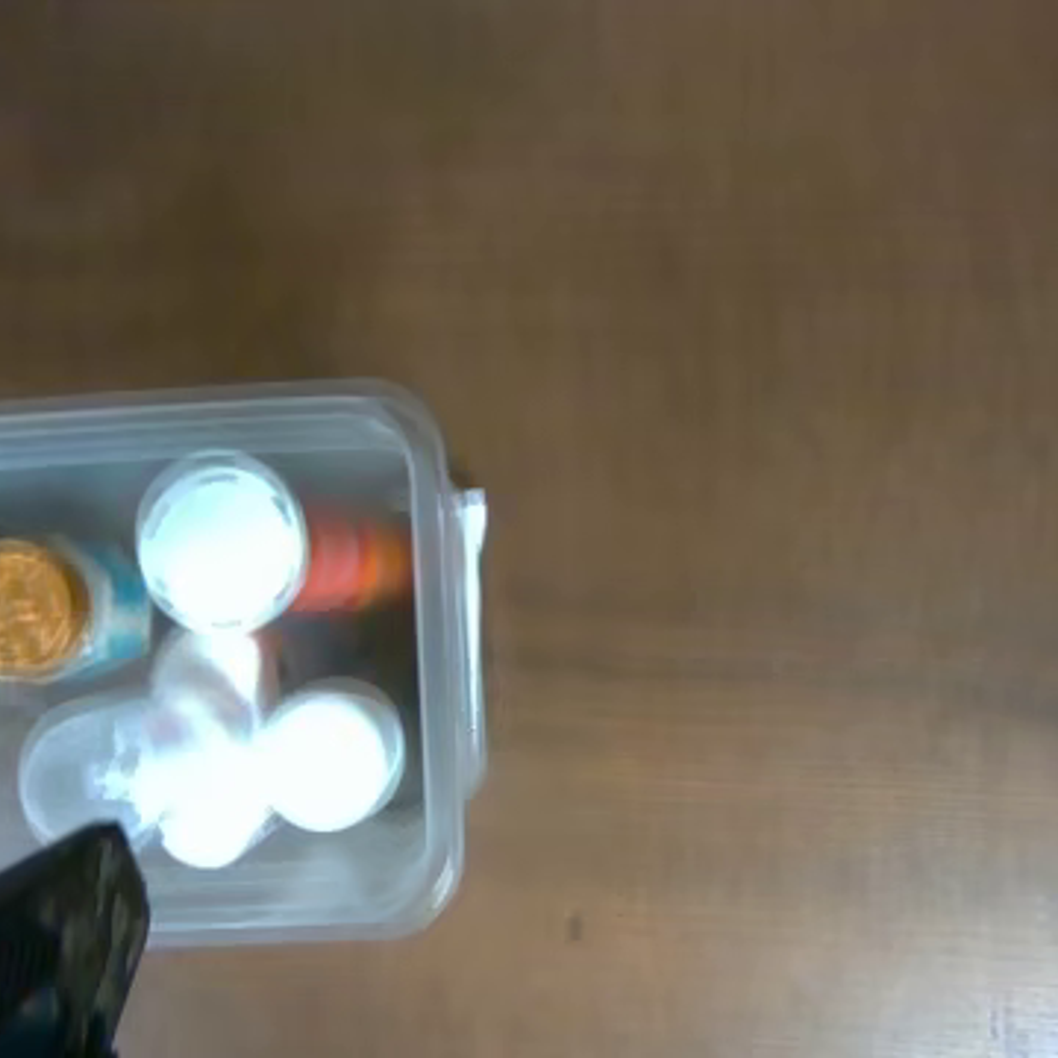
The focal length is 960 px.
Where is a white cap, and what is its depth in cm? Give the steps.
Location: (327, 747)
Endpoints: (263, 789), (397, 722)
Size in the image = √((397 − 263)² + (789 − 722)²) = 150 px
Real size ≈ 3.3 cm
Depth = focal length × real size / size in the image = 960 × 3.3 / 150 = 21.1 cm
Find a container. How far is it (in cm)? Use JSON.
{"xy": [39, 468], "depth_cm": 34.7}
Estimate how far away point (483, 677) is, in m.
0.330
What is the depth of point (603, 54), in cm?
34.4
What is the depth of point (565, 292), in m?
0.339
